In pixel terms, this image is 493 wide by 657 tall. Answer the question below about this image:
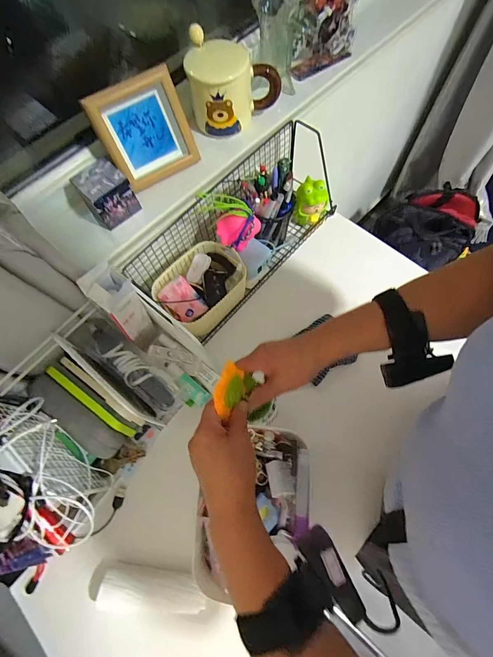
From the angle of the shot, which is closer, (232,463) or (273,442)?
(232,463)

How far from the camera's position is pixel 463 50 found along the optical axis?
942 millimetres

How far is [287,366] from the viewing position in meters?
0.382

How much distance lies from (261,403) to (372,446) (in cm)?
26.3

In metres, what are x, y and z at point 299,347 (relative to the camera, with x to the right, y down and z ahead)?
(0.061, 0.022, 0.383)

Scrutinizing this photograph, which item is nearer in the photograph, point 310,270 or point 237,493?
point 237,493

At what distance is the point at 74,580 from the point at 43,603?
0.044m

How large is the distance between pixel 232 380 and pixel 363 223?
1.419m

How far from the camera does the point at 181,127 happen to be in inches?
18.50

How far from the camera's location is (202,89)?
458 millimetres

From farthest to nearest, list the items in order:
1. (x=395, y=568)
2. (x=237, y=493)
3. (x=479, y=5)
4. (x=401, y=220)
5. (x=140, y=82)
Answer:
(x=401, y=220) → (x=479, y=5) → (x=140, y=82) → (x=395, y=568) → (x=237, y=493)

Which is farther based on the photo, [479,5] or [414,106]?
[414,106]

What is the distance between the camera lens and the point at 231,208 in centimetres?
51.8

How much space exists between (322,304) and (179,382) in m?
0.293

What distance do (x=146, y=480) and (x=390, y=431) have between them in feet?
1.313

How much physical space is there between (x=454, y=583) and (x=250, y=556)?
147mm

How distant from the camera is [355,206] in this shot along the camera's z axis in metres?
1.608

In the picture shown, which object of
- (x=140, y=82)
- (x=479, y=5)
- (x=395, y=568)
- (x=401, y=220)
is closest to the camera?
(x=395, y=568)

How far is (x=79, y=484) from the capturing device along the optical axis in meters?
0.439

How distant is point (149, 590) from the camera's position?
433 mm

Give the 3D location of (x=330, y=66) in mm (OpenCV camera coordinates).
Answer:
(148, -459, 581)

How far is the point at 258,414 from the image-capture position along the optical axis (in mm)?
404

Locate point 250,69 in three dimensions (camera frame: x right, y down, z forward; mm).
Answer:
(6, -366, 468)
